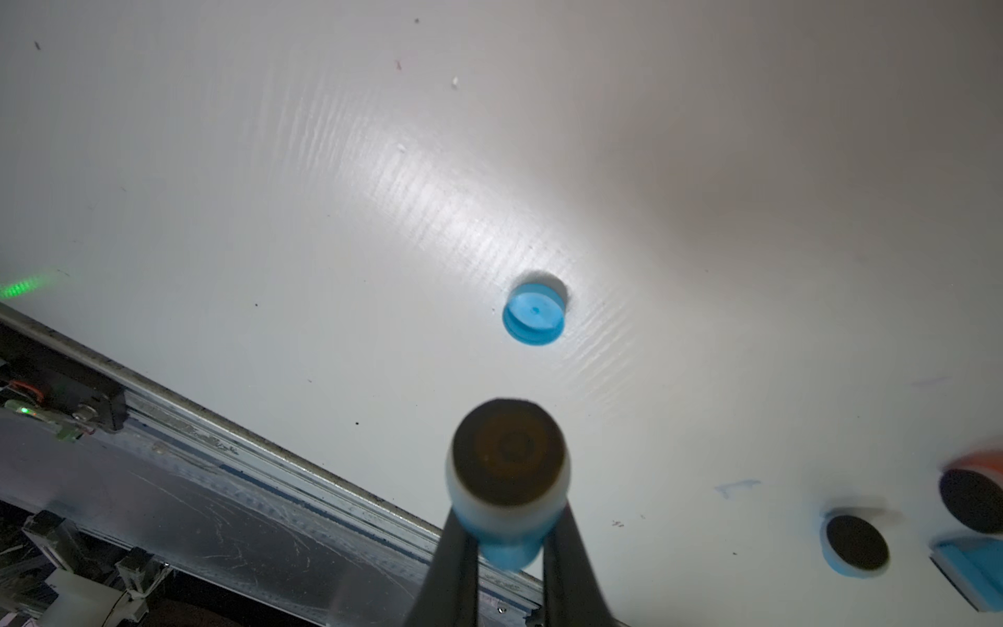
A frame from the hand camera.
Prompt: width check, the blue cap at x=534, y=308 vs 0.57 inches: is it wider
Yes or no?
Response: yes

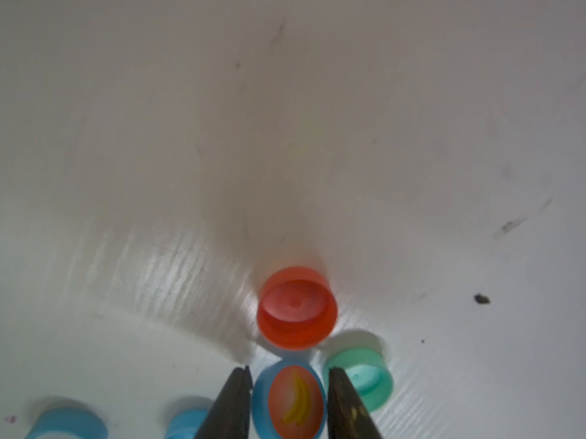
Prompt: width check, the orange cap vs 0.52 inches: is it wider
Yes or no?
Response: yes

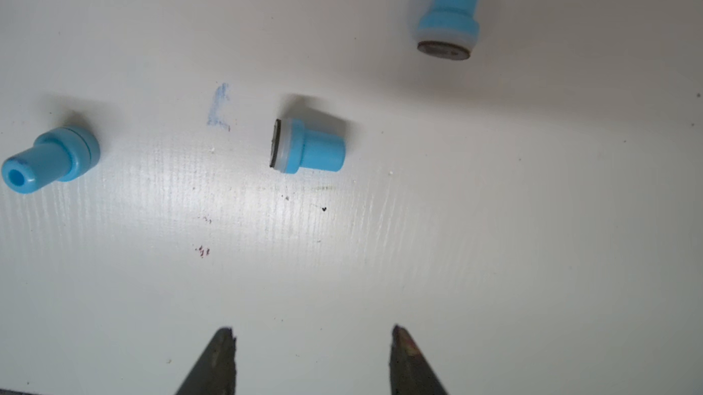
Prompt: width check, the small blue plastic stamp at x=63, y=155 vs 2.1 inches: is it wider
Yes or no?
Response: no

